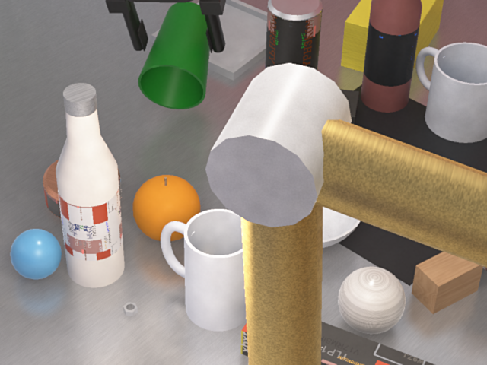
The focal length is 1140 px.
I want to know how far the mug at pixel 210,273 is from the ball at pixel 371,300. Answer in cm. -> 15.8 cm
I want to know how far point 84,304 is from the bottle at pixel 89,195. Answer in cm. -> 13.3 cm
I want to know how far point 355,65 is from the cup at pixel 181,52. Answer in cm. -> 26.2 cm
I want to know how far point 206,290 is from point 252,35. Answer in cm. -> 51.9 cm
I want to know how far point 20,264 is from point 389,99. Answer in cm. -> 50.4 cm
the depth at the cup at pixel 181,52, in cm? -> 132.0 cm
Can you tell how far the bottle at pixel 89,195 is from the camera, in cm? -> 109.3 cm
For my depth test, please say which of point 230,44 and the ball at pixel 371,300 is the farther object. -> point 230,44
